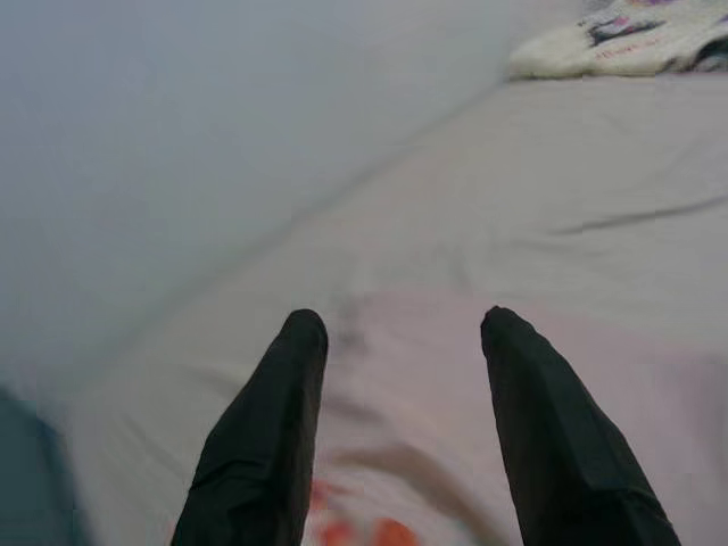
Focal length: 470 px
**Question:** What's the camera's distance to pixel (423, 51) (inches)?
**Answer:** 39.7 in

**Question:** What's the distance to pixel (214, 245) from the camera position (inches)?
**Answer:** 32.9 in

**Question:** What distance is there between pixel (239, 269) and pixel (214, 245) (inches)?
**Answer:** 2.4 in

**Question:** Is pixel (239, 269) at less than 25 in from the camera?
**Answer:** no

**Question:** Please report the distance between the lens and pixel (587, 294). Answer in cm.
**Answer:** 55.0 cm

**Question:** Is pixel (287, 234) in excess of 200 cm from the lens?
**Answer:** no

